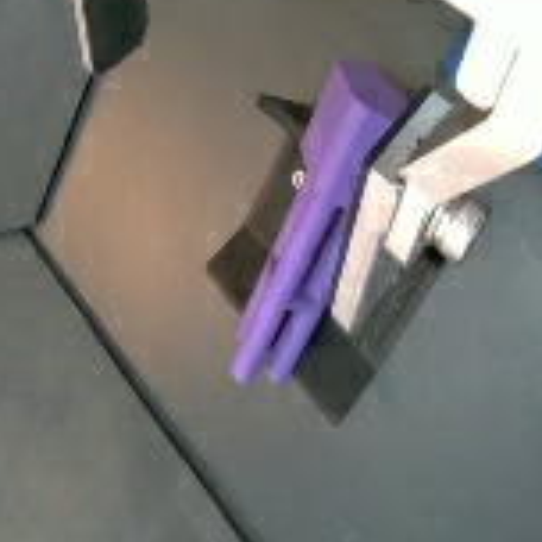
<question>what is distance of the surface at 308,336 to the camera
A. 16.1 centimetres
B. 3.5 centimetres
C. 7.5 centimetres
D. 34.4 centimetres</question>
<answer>D.</answer>
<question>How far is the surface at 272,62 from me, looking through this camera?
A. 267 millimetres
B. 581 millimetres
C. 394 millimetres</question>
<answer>C.</answer>
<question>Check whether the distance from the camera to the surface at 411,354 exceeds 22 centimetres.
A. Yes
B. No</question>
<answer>A.</answer>
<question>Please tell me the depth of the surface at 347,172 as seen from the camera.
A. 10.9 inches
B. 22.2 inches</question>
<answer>A.</answer>
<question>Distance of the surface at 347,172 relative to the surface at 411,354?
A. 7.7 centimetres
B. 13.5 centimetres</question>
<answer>B.</answer>
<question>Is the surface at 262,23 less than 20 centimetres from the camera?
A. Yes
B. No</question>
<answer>B.</answer>
